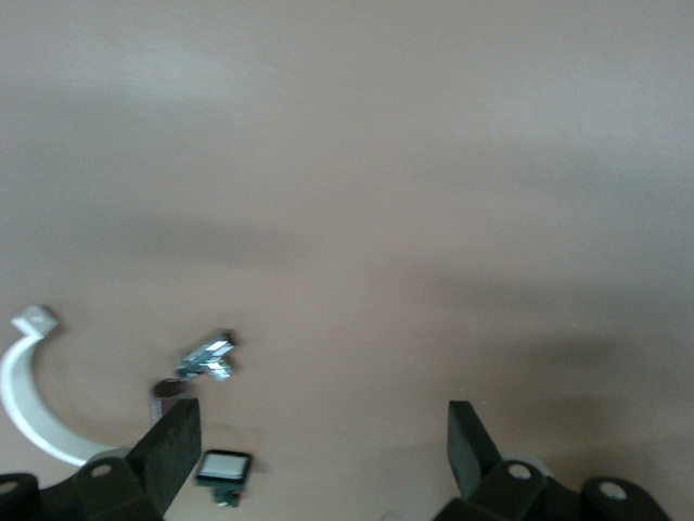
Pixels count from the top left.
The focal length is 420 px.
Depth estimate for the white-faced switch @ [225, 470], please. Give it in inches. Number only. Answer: 16.3
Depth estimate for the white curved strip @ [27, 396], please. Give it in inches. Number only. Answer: 16.4
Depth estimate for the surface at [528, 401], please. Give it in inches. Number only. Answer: 15.6
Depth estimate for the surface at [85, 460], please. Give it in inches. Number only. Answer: 16.6
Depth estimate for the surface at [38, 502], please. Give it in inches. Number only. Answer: 3.9
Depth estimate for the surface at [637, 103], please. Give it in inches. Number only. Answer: 12.2
